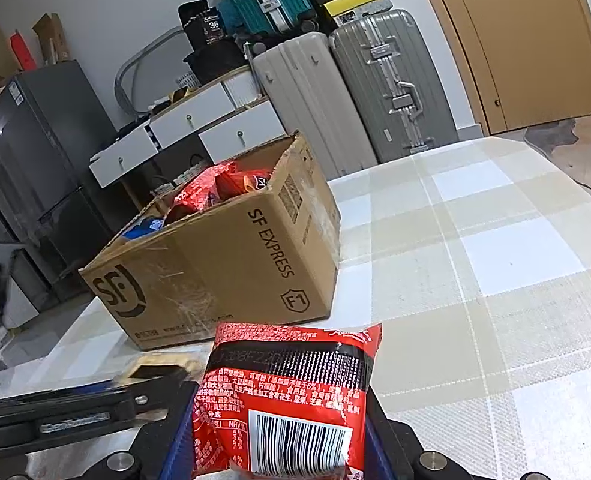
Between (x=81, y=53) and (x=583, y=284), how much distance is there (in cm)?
255.2

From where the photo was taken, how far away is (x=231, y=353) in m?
0.103

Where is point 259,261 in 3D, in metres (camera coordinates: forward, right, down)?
(0.242, -0.023, 0.014)

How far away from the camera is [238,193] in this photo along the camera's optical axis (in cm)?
23.8

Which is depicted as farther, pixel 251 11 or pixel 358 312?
pixel 251 11

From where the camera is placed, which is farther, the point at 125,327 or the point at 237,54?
the point at 237,54

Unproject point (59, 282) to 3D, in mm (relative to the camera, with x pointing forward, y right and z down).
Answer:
(2198, -1644, 237)

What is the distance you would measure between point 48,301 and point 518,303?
117.05 inches

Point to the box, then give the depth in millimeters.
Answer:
[233, 269], 249 millimeters

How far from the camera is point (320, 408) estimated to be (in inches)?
3.25

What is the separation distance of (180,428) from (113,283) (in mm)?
243

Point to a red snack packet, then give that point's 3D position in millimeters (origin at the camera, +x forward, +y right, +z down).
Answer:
[288, 401], at (86, -1, 40)

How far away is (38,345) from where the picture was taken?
2047mm

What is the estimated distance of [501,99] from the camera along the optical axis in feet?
5.423

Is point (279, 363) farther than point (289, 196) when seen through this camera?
No

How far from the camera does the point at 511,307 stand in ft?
0.627

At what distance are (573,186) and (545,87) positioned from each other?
6.170 feet

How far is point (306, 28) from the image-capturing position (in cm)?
130.9

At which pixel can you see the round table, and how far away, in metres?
(527, 276), 0.205 metres

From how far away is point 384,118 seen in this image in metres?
1.356
